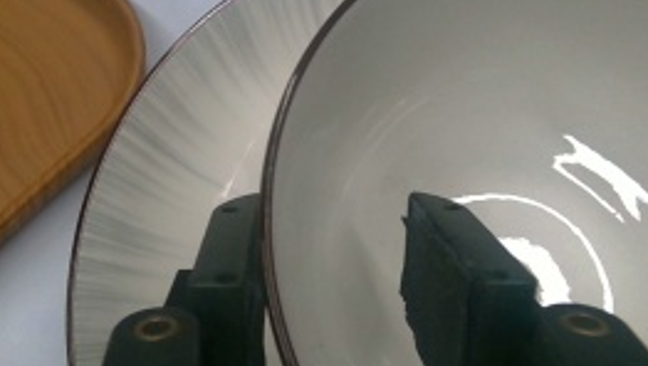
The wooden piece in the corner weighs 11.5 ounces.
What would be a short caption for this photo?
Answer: Gripper over dark-rimmed dishes
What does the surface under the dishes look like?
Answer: A plain, pale surface
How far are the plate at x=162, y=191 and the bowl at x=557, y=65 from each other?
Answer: 9 cm
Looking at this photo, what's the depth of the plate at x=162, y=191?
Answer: 12 cm
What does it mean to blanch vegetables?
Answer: Boil briefly, then chill in ice water
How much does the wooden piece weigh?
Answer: 11.5 ounces
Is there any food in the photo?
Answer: No
